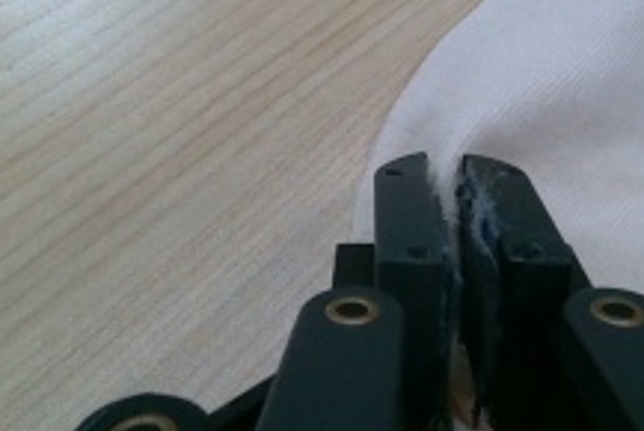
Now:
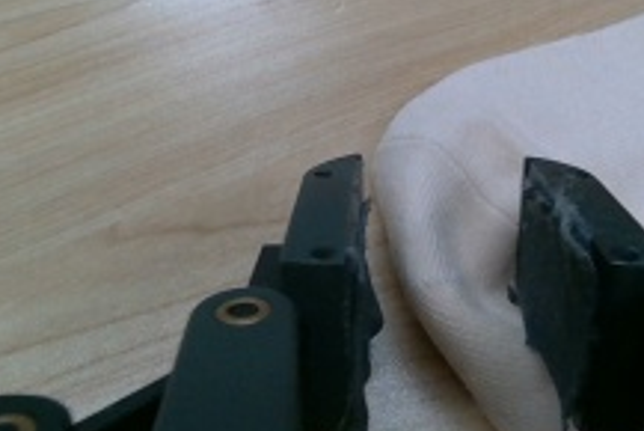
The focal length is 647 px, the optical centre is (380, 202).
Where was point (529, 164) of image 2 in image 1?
on the gripper
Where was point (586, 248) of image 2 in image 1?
on the gripper
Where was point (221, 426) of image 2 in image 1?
on the gripper
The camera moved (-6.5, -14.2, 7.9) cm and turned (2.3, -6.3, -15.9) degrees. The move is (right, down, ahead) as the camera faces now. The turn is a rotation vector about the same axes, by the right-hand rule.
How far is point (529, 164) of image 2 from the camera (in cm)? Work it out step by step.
Match in image 1: it moves with the camera, so can't triangulate
Estimated depth ~ 9.6 cm
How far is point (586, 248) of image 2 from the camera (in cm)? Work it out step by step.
Match in image 1: it moves with the camera, so can't triangulate
Estimated depth ~ 7.6 cm
